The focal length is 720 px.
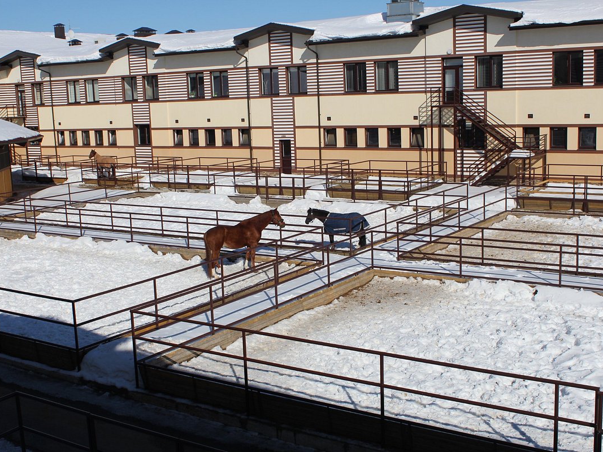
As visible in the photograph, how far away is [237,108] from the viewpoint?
4320cm

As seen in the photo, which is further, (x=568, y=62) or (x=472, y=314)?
(x=568, y=62)

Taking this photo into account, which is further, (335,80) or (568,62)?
(335,80)

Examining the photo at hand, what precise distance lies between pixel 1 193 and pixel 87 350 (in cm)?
2238

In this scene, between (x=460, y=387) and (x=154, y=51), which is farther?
(x=154, y=51)

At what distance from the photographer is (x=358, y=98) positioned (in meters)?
38.5

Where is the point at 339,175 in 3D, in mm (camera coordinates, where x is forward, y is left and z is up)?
(36499, -1949, 2538)

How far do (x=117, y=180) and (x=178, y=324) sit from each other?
25.2 meters

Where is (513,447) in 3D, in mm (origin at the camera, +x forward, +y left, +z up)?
(8912, -2624, -2732)

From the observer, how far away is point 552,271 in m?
17.7

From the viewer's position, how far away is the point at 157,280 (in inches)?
751

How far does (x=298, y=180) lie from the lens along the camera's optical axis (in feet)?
119

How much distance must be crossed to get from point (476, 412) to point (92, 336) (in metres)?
8.17

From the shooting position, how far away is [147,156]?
47209 mm

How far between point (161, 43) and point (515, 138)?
2374cm

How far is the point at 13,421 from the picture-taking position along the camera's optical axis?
11.2 meters

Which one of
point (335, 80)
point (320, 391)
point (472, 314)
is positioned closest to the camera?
point (320, 391)

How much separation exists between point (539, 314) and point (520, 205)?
13.0m

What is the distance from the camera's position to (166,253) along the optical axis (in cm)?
2233

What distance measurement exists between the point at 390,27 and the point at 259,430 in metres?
30.3

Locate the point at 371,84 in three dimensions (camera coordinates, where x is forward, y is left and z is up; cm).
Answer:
(3809, -371, 749)

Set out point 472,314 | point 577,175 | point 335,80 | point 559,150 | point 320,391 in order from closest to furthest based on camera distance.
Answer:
point 320,391 → point 472,314 → point 577,175 → point 559,150 → point 335,80

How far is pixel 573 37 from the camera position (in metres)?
32.0
